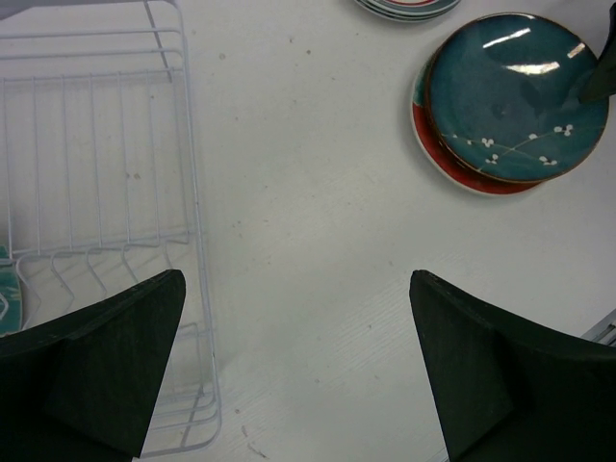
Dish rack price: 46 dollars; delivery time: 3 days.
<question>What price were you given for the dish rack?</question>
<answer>46 dollars</answer>
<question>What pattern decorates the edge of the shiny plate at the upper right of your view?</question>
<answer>Small white flowers</answer>
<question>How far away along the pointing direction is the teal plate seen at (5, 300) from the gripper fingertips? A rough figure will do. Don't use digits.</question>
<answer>Ten centimetres.</answer>
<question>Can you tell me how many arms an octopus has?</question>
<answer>An octopus has eight arms.</answer>
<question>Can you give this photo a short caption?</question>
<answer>Plates beside a wire dish rack</answer>
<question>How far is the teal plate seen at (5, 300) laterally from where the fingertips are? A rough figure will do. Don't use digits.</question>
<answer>Thirty centimetres to the left.</answer>
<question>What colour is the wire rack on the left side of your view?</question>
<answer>White</answer>
